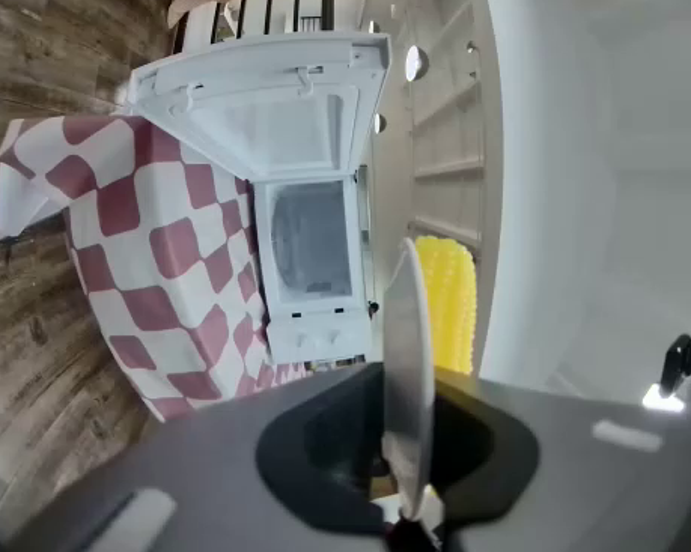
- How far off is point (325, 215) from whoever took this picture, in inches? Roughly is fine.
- That's 21in.
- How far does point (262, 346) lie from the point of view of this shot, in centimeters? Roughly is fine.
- Roughly 52cm.
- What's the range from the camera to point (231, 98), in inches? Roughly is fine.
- Around 7in.
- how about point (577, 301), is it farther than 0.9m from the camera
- yes
